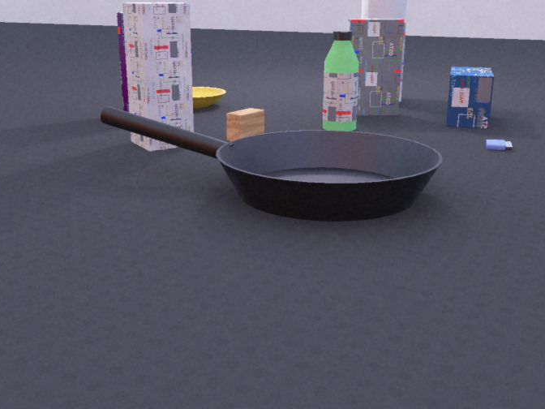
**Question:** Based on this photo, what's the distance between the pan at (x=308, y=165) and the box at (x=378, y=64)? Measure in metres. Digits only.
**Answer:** 0.415

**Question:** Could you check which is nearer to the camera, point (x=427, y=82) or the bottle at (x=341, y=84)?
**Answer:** bottle at (x=341, y=84)

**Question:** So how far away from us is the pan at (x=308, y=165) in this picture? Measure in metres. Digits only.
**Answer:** 0.799

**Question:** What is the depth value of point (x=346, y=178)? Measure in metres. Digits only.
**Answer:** 0.753

